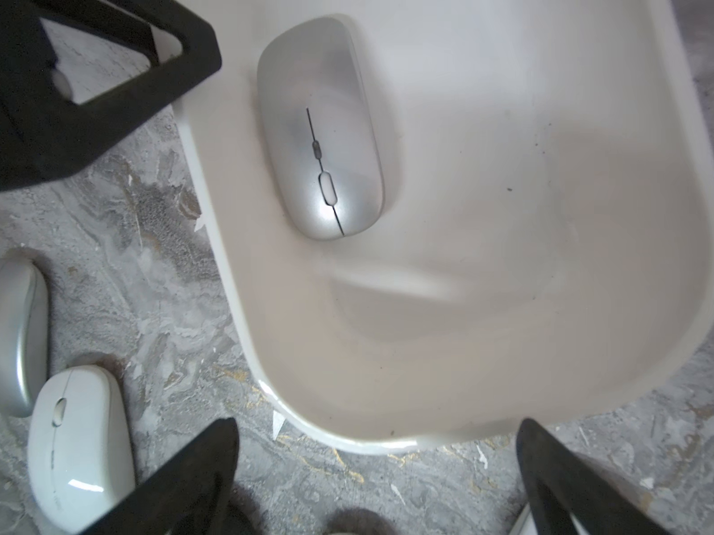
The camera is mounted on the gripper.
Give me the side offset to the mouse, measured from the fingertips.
29 mm left
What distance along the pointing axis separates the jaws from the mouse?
97 mm
